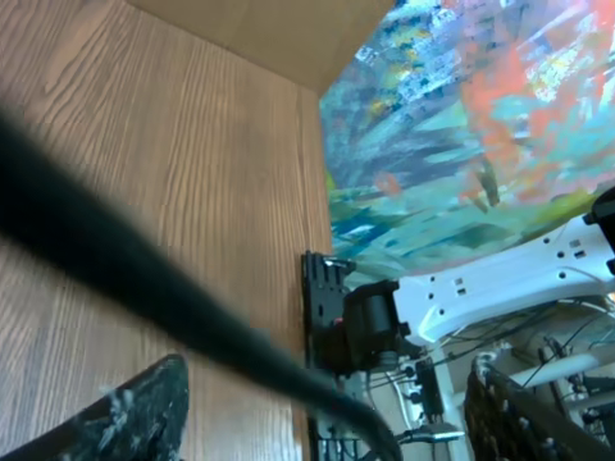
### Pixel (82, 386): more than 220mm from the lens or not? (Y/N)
Y

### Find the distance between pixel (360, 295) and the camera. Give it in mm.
about 448mm

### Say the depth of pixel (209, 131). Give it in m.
about 0.655m

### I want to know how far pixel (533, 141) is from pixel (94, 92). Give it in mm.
about 985mm

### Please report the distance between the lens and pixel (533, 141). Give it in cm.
about 103.5cm

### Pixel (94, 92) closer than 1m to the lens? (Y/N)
Y

